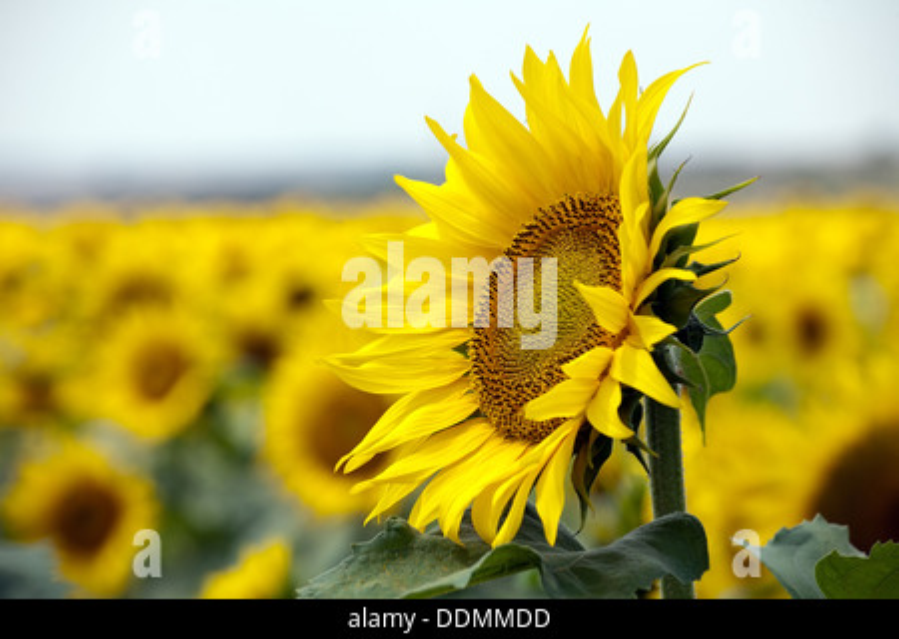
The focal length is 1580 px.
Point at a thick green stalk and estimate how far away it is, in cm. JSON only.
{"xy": [666, 478], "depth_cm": 58.9}
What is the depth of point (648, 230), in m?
0.565
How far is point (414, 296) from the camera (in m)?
0.653
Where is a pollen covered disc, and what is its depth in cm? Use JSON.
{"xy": [540, 314], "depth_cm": 62.3}
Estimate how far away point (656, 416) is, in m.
0.584
